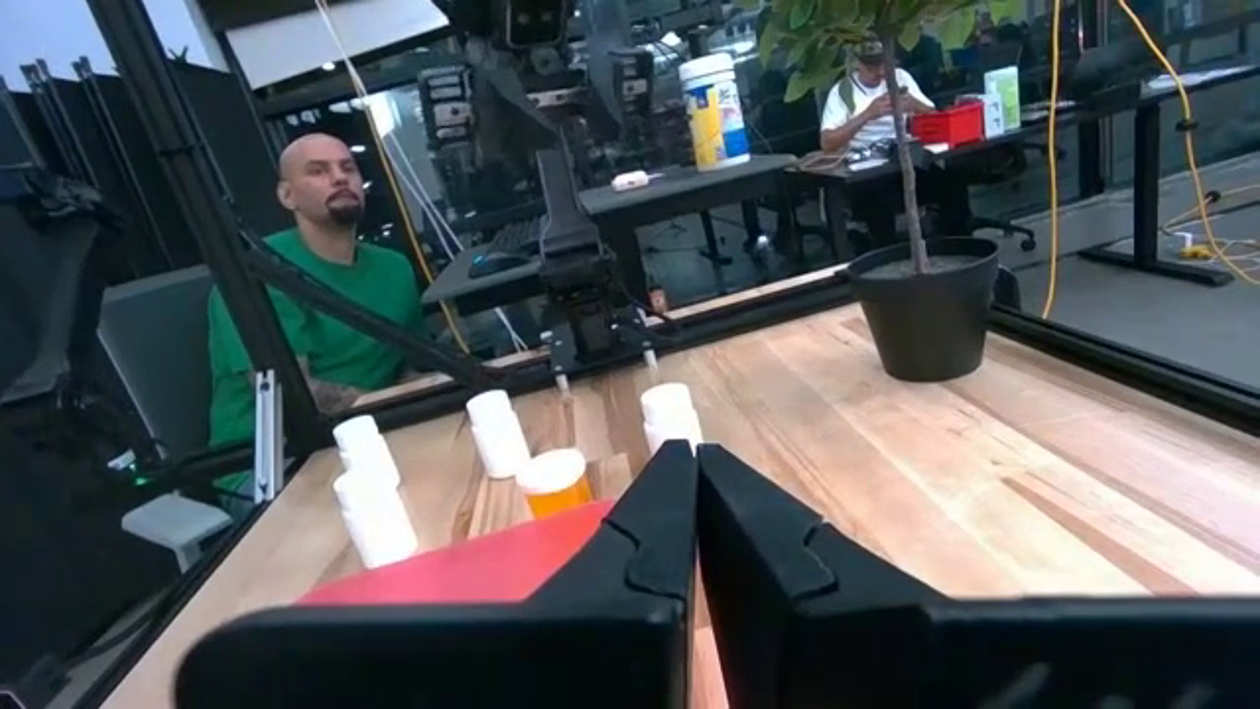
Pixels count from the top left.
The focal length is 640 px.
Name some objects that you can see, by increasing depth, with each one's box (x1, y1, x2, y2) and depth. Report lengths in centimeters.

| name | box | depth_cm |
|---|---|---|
| potted plant | [758, 0, 998, 382] | 51.2 |
| black computer mouse | [469, 252, 532, 278] | 149.0 |
| office chair | [98, 266, 213, 457] | 149.3 |
| red bin | [910, 102, 984, 148] | 269.6 |

